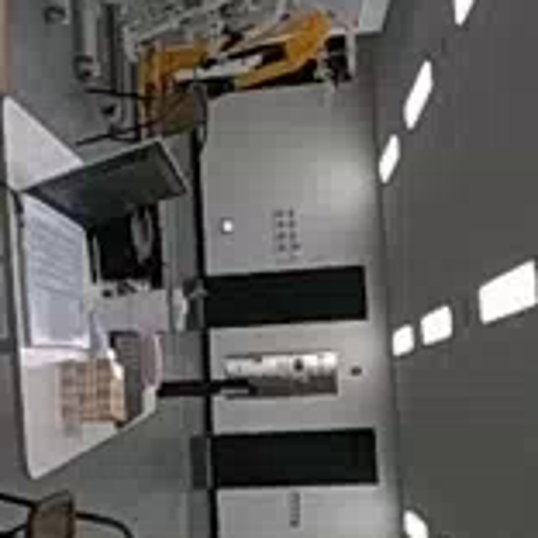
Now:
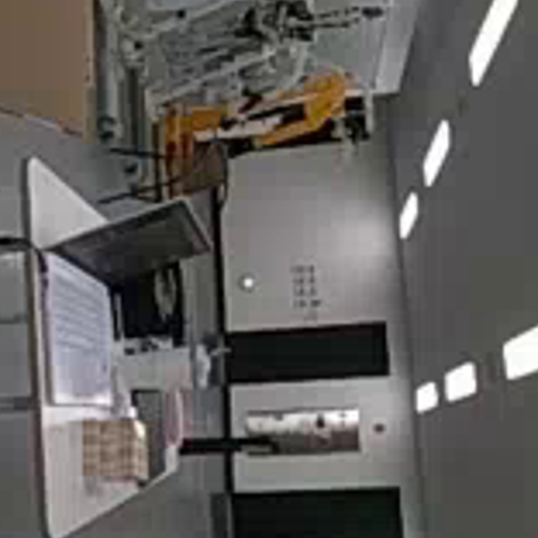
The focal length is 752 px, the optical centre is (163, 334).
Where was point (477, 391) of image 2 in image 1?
[452, 334]
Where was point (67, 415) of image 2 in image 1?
[45, 357]
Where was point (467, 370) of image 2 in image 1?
[443, 314]
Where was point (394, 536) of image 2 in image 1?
[369, 475]
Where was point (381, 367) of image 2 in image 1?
[358, 311]
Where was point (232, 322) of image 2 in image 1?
[211, 266]
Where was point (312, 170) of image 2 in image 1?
[292, 112]
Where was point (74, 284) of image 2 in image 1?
[50, 226]
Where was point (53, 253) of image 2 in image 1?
[29, 195]
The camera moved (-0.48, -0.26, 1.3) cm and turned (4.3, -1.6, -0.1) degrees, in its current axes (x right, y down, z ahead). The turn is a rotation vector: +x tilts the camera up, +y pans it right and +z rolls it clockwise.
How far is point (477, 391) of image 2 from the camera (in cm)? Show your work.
Match in image 1: (452, 334)
Lens distortion: small
With the camera's turn undone = (452, 334) rotated by (-4.3, 1.6, 0.1) degrees = (477, 391)
Parallax in x = 477 - 477 = 0 px, too small to triangulate
Estimated depth: about 671.0 cm
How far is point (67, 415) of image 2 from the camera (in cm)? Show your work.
Match in image 1: (45, 357)
Lens distortion: small
With the camera's turn undone = (45, 357) rotated by (-4.3, 1.6, 0.1) degrees = (66, 413)
Parallax in y = 413 - 415 = -2 px, too small to triangulate
Estimated depth: about 122.4 cm
